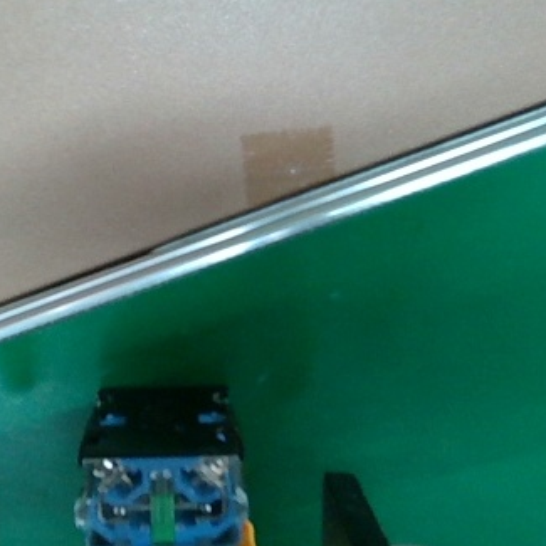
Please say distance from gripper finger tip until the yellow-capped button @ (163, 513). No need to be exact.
3 centimetres
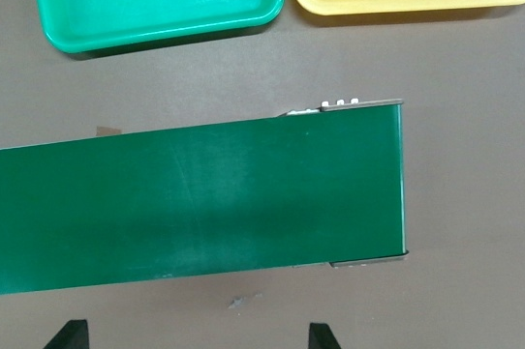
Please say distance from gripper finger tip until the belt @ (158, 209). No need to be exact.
22 centimetres
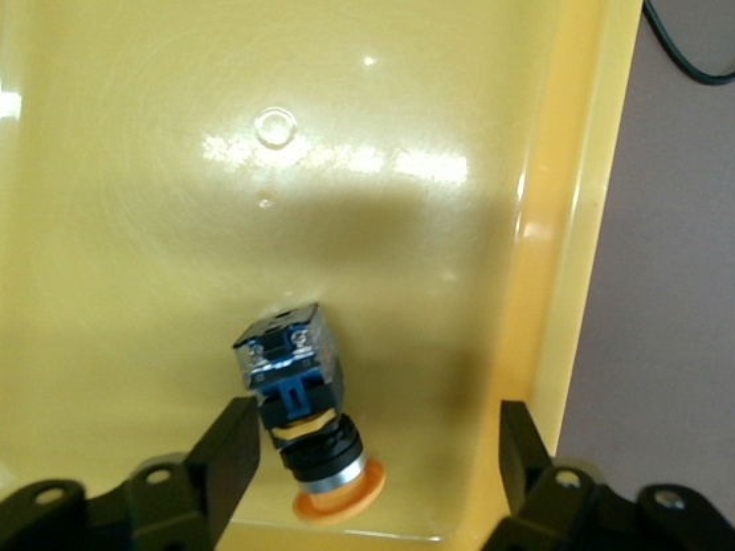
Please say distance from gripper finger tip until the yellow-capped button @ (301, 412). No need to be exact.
4 centimetres
